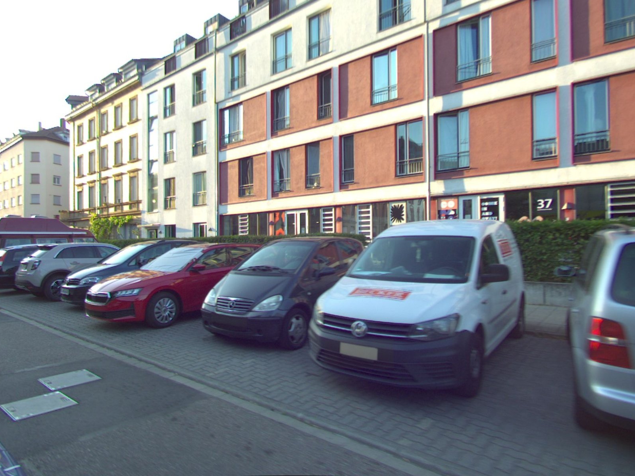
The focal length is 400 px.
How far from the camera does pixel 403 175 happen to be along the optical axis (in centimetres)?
1817

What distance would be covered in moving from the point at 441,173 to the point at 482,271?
12.4 metres

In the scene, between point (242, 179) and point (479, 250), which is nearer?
point (479, 250)

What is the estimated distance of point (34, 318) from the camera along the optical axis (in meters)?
8.08

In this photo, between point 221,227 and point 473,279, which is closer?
point 473,279

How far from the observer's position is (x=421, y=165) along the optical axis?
17671mm

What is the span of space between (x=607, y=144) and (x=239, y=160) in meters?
18.6

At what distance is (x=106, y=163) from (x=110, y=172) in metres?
1.07

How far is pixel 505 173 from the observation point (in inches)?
611

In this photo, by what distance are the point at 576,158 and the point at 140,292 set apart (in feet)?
47.7

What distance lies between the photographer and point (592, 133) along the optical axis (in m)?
14.2

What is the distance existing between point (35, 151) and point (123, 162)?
95.4 feet

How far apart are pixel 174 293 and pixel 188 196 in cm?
2230

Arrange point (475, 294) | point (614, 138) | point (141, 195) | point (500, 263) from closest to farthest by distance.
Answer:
point (475, 294), point (500, 263), point (614, 138), point (141, 195)

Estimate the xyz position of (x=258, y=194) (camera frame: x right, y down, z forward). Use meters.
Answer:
(-3.63, -2.56, 23.89)

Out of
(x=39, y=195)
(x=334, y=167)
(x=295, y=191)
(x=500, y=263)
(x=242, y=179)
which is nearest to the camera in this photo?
(x=500, y=263)

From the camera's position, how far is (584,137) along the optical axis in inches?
562

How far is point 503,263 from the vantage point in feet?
14.6

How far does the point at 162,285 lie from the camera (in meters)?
6.89

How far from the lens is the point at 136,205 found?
3314 cm

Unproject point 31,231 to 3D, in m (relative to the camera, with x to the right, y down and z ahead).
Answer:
(-10.60, -0.24, 14.05)

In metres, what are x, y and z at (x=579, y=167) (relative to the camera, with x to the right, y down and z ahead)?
(8.94, -2.34, 14.12)
